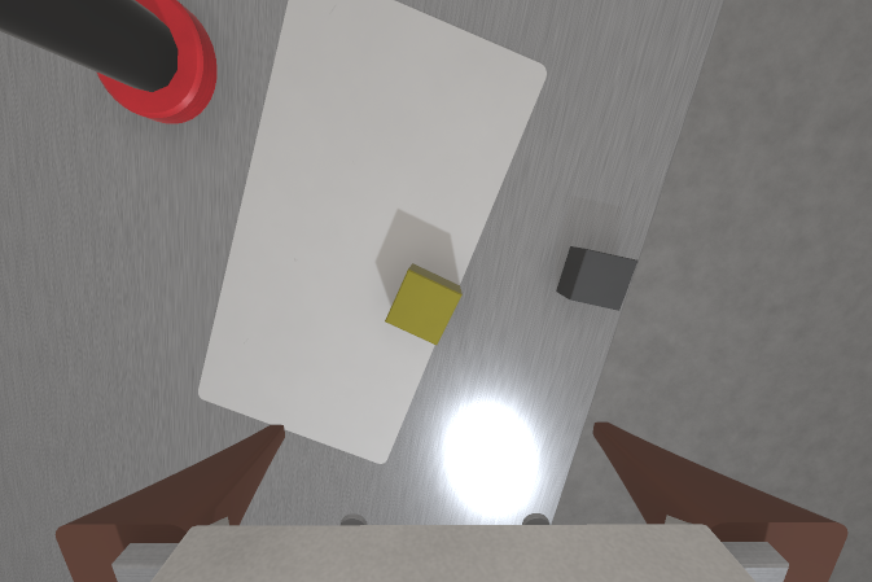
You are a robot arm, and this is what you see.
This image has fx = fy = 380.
Along the tool's pointing axis, how far past the tip is the cube at column 424, row 303? Give it in m.

0.184m

closer to the fingers: point column 144, row 180 or the block at column 596, row 278

the block at column 596, row 278

On which side, left or right, of the fingers is point column 114, row 366?

left

If the end effector travels 0.52m straight along where it's pointed, does it stop short of point column 114, row 366?

no

how far do the fingers have to go forward to get to point column 441, row 156
Give it in m.

0.235m

Estimate the left/right move needed to align the gripper with point column 441, row 156. Give it in m.

right: 0.007m

